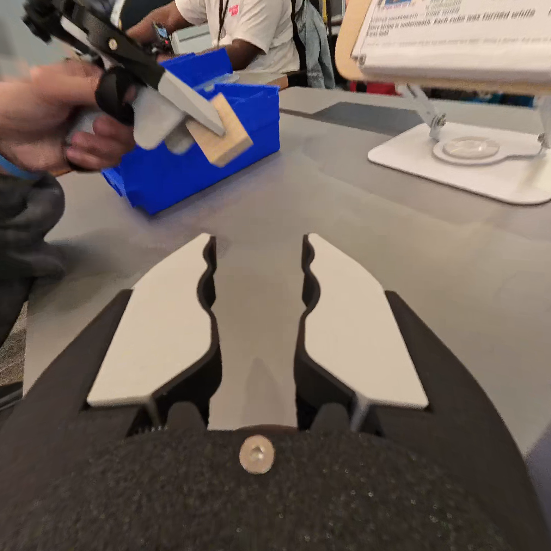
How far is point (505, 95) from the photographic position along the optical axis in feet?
5.32

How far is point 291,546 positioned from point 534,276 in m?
0.29

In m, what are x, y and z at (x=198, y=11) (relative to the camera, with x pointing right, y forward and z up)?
(-0.357, 1.217, 1.223)

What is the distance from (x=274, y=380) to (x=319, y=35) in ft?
4.87

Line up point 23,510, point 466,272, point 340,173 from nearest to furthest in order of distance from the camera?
point 23,510, point 466,272, point 340,173

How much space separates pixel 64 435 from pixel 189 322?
35 mm

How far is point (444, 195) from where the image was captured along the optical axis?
0.34 meters

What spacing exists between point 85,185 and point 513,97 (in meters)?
2.17

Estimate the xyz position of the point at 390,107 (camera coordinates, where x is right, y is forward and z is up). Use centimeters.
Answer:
(23.3, 57.4, 34.5)

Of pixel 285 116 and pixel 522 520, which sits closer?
pixel 522 520

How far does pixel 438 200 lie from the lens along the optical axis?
1.095ft

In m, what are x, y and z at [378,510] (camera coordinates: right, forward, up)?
(0.015, 0.047, -0.035)

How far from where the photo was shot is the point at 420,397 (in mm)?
66

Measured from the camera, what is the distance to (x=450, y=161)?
374 millimetres

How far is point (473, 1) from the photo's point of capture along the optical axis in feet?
0.82

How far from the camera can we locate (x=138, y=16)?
8.692ft

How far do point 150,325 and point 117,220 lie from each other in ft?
1.39

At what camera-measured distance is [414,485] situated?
1.94 inches

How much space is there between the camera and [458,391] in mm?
68

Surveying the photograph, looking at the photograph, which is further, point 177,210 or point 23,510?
point 177,210

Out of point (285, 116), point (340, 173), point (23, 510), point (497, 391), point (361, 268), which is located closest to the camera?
point (23, 510)

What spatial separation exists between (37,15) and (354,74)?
330 mm

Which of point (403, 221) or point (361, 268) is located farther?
point (403, 221)
